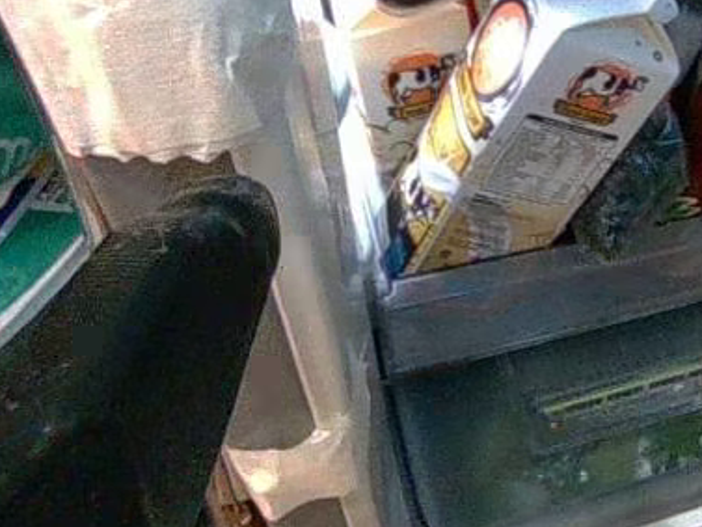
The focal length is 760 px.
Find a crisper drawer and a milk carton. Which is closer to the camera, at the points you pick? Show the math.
Crisper drawer: pixel (648, 429), depth ≈ 47.0 cm
Milk carton: pixel (568, 64), depth ≈ 32.2 cm
Compare the depths: 32.2 < 47.0
Closer to the camera: milk carton
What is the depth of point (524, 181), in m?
0.37
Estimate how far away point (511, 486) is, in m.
0.44
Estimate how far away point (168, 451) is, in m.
0.07
